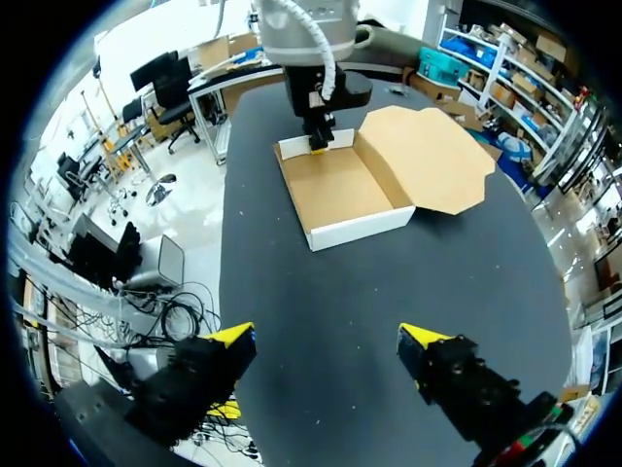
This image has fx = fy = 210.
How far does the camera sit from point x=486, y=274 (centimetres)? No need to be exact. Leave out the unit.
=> 25
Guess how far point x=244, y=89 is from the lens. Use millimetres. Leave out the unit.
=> 1079
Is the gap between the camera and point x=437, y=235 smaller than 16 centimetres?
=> no
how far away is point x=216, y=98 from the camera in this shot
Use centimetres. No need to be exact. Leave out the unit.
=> 170
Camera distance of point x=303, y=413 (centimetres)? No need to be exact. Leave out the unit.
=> 17
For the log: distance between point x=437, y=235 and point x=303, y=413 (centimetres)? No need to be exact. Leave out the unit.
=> 30
